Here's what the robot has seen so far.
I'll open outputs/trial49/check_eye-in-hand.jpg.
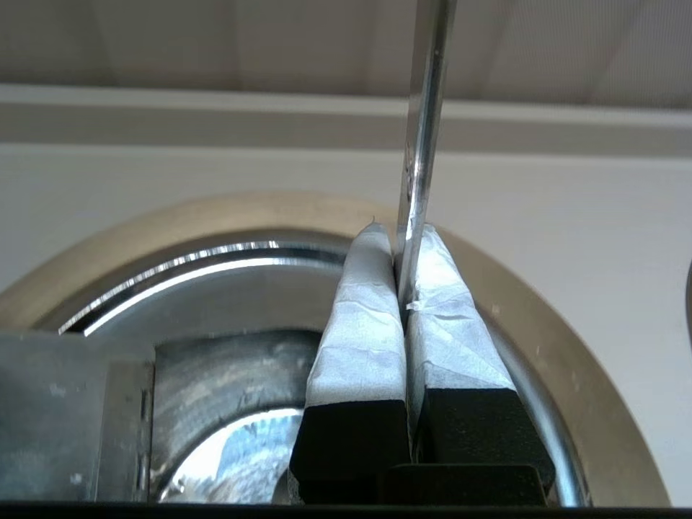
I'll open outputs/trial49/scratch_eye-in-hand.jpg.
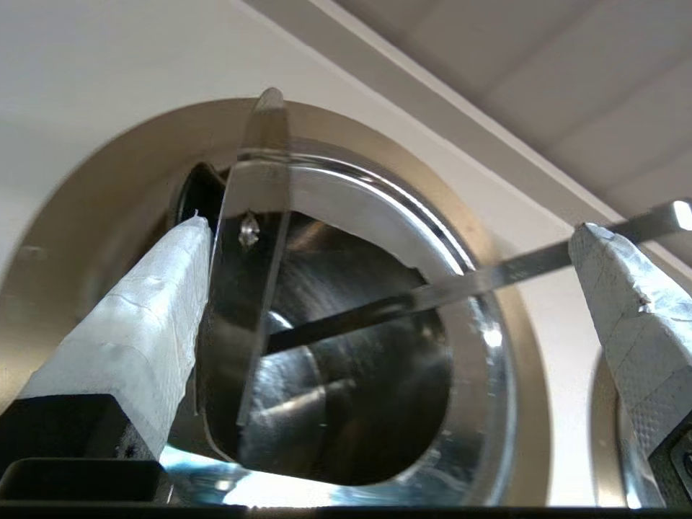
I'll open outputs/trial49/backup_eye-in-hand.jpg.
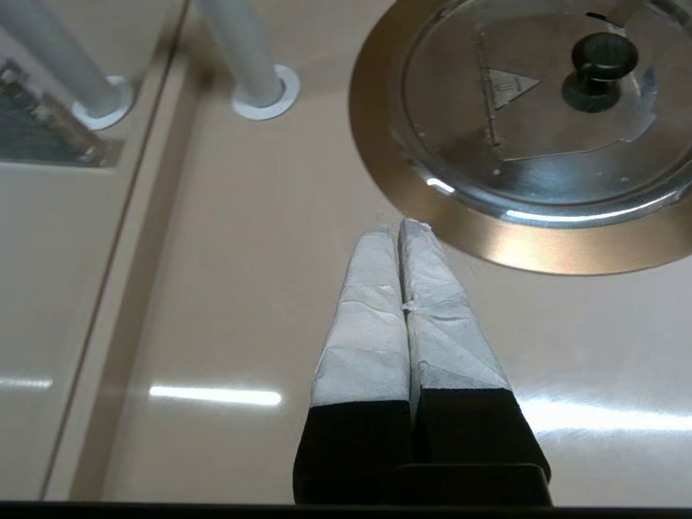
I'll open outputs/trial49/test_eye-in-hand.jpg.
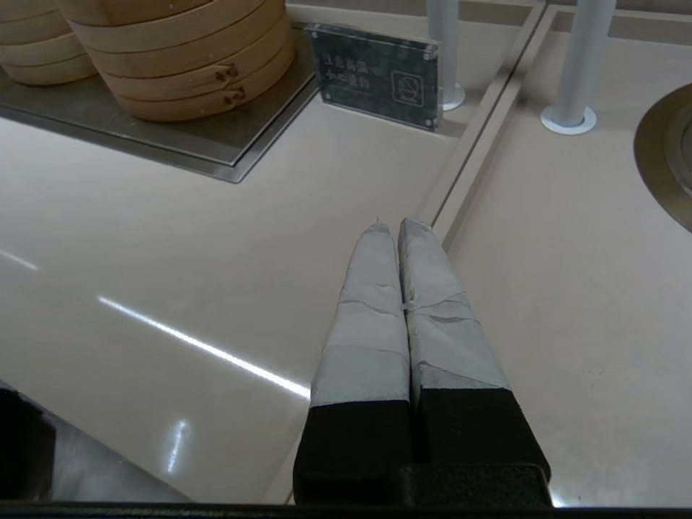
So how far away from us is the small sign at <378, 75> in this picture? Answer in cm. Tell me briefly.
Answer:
From where the picture was taken, the small sign at <378, 75> is about 51.9 cm away.
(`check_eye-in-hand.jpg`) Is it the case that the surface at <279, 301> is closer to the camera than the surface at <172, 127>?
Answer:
yes
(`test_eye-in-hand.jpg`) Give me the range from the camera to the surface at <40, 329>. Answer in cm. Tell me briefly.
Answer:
The camera sees the surface at <40, 329> at a depth of 44.1 cm.
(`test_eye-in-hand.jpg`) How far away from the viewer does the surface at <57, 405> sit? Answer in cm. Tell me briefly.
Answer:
Looking through the camera, the surface at <57, 405> is about 38.7 cm away.
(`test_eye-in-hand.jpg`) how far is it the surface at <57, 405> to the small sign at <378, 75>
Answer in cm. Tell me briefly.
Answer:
The 3D distance between the surface at <57, 405> and the small sign at <378, 75> comes to 44.5 cm.
